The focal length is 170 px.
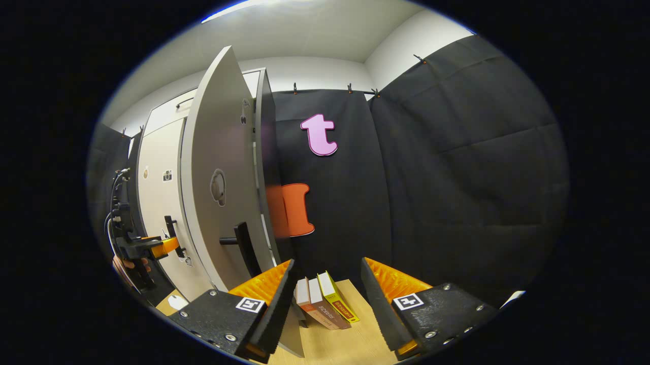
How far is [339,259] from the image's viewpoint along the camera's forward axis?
75.8cm

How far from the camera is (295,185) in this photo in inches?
30.11

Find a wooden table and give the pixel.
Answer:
[356,344]

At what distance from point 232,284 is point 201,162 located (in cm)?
14.8

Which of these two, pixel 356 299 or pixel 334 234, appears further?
pixel 334 234

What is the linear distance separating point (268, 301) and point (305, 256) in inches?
29.51

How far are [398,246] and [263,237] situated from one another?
723 millimetres

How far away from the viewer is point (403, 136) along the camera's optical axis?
75.2 centimetres

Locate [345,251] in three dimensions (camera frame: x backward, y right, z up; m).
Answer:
(-0.767, 0.100, -0.379)

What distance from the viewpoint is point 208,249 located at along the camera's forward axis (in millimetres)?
107

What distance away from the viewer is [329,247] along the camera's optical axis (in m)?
0.76

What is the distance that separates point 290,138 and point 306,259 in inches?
28.29

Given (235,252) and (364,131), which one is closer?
(235,252)

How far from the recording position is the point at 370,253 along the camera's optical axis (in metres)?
0.77

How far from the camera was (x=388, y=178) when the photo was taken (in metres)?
0.86

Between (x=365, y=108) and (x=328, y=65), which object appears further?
(x=328, y=65)

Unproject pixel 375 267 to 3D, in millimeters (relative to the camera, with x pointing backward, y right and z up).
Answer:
(-119, 42, -79)

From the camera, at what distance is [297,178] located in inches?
30.95
